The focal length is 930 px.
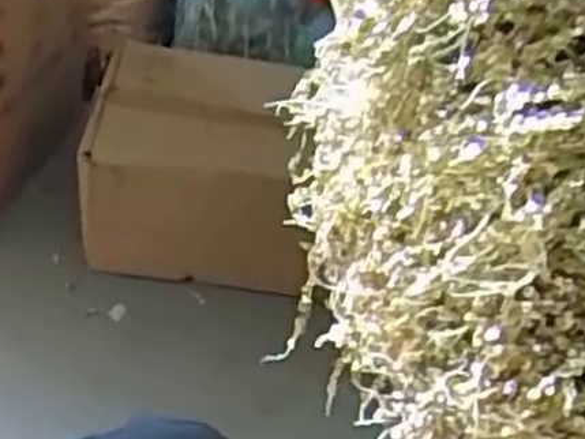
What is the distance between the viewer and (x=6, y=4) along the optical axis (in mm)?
1162

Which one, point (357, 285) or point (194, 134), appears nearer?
point (357, 285)

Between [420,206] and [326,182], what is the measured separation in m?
0.088

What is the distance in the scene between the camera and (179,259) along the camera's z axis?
1324 millimetres

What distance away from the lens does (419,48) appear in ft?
1.333

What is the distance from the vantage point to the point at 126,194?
50.04 inches

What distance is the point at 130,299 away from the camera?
128.1cm

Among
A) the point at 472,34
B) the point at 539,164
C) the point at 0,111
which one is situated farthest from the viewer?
the point at 0,111

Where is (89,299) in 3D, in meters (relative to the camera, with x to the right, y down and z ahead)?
(-0.277, 0.109, 1.251)

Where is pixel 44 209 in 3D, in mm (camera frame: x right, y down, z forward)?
(-392, -18, 1448)

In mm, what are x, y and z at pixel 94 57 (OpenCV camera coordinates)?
(-344, -283, 1615)

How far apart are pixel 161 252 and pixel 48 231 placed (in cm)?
21.7

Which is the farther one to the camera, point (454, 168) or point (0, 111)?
point (0, 111)

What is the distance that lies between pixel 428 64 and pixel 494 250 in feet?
0.291

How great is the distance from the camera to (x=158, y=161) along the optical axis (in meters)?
1.245

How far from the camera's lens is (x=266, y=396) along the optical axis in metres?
1.154

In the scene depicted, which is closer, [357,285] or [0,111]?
[357,285]

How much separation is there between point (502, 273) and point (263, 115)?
3.353ft

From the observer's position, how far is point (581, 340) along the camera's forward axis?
0.364 meters

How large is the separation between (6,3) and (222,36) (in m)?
0.517

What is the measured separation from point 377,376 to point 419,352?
57 millimetres

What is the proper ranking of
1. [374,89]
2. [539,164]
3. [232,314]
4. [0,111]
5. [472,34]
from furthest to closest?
[232,314] → [0,111] → [374,89] → [472,34] → [539,164]

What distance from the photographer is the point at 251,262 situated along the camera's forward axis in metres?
1.310
